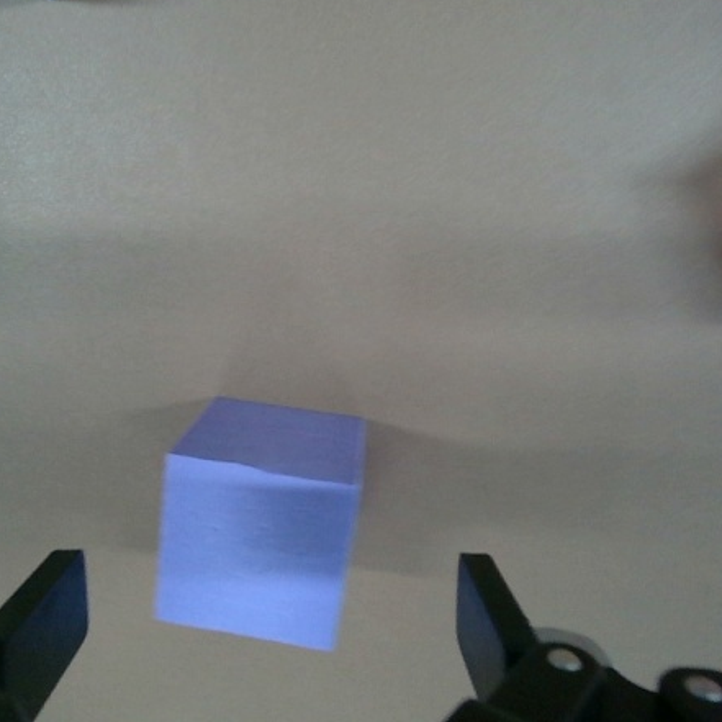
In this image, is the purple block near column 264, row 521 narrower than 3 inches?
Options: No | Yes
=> Yes
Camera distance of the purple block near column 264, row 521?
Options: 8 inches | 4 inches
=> 8 inches
